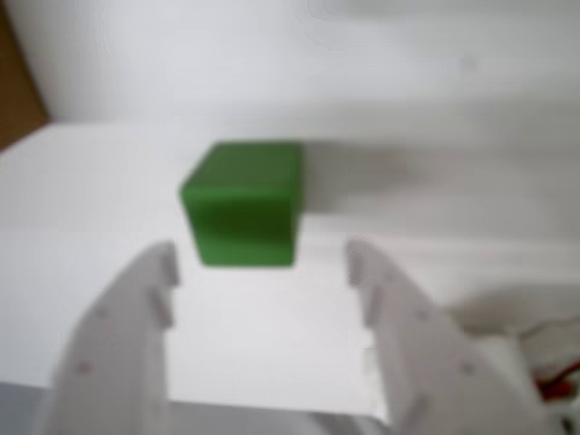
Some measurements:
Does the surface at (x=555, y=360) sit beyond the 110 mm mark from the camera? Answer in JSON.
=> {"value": true}
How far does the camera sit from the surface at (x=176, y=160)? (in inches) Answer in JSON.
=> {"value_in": 9}
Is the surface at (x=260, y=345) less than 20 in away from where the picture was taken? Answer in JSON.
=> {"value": true}
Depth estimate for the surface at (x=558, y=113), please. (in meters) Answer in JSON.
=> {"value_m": 0.18}
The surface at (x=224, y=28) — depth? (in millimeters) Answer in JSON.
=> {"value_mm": 187}
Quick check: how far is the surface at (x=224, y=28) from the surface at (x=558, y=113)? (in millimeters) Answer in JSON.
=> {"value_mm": 80}
